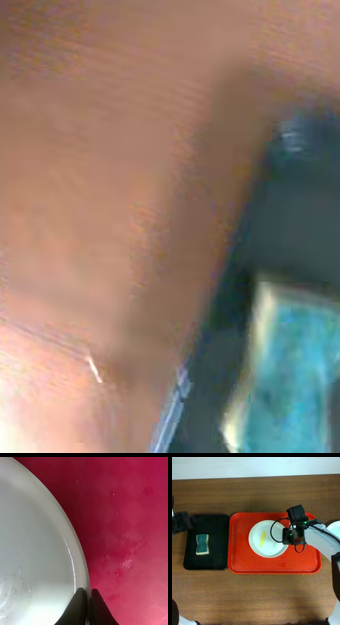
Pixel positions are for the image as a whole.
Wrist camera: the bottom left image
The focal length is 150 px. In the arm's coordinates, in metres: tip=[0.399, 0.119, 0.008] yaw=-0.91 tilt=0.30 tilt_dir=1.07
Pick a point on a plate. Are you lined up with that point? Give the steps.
Plate: at (0, 541)
Where the gripper would land: (89, 586)
Gap right in the picture ≈ -0.065 m
Gap up in the picture ≈ 0.032 m
Picture right, in the arm's axes = (cos(yaw), sin(yaw)) = (cos(-0.91), sin(-0.91)) = (0.614, -0.790)
Picture up, in the arm's axes = (-sin(yaw), cos(yaw)) = (0.790, 0.614)
Move = gap right · picture right + gap up · picture up = -0.065 · (0.614, -0.790) + 0.032 · (0.790, 0.614) = (-0.015, 0.071) m
Target = tip + move = (0.399, 0.119) + (-0.015, 0.071) = (0.384, 0.190) m
Length of the move = √((-0.015)² + 0.071²) = 0.073 m
Lined up (within 0.02 m)? 0.073 ≥ 0.02, so no
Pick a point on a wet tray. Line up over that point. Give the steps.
Wet tray: at (163, 527)
Where the gripper would land: (89, 586)
Gap right in the picture ≈ 0.047 m
Gap up in the picture ≈ 0.043 m
Picture right, in the arm's axes = (cos(yaw), sin(yaw)) = (cos(-0.91), sin(-0.91)) = (0.614, -0.790)
Picture up, in the arm's axes = (-sin(yaw), cos(yaw)) = (0.790, 0.614)
Move = gap right · picture right + gap up · picture up = 0.047 · (0.614, -0.790) + 0.043 · (0.790, 0.614) = (0.063, -0.011) m
Target = tip + move = (0.399, 0.119) + (0.063, -0.011) = (0.462, 0.108) m
Length of the move = √(0.063² + (-0.011)²) = 0.064 m
Lined up before the move (within 0.02 m)? 0.064 ≥ 0.02, so no
